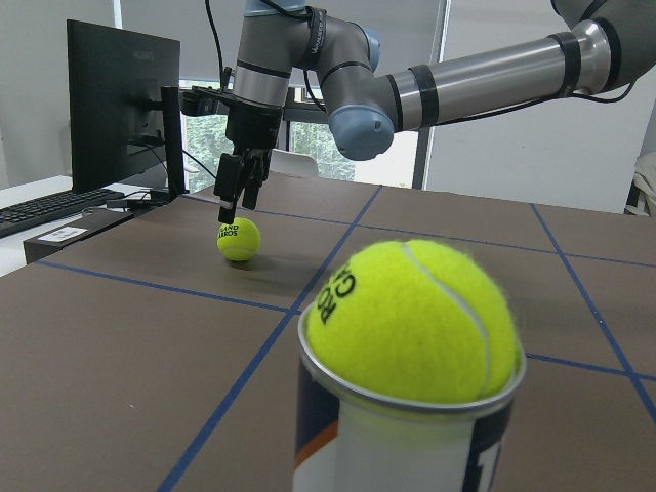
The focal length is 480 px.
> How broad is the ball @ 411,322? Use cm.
Approx. 6.6cm
